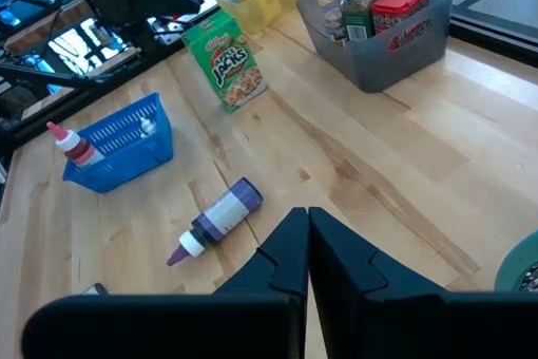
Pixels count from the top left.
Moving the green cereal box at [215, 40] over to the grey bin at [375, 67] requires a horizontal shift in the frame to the right.
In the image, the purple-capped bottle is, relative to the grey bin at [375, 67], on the left.
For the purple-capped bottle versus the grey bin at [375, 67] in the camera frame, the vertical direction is down.
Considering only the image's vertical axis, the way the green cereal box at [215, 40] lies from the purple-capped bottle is up.
